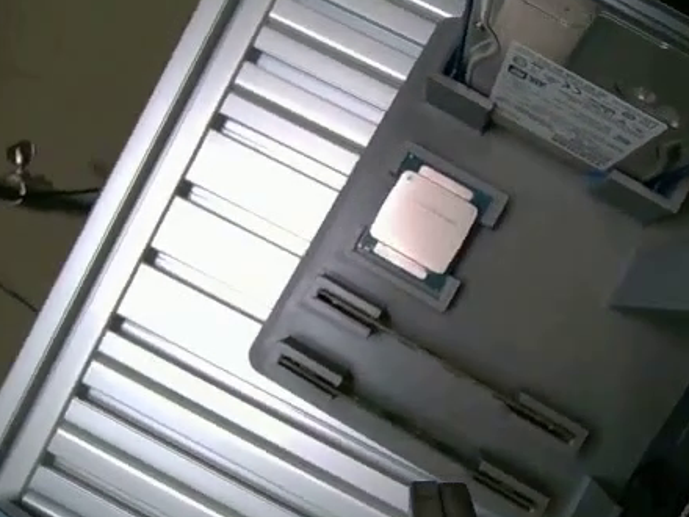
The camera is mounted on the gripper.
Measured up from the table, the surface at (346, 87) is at 0.000 m.
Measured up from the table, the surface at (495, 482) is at 0.033 m.
